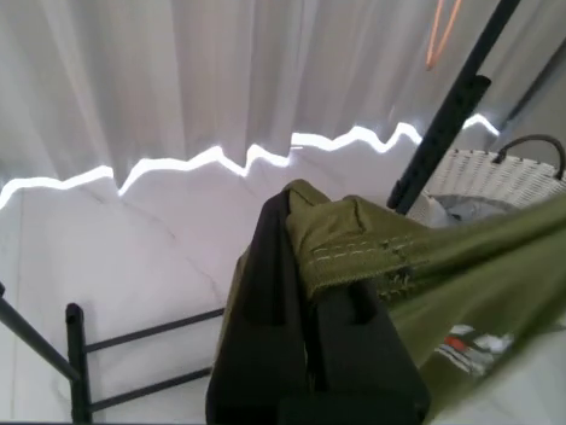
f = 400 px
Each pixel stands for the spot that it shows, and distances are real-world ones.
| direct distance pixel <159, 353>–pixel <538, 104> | 1.539 metres |
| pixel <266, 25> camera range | 1.099 metres |
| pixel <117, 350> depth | 0.986 metres |
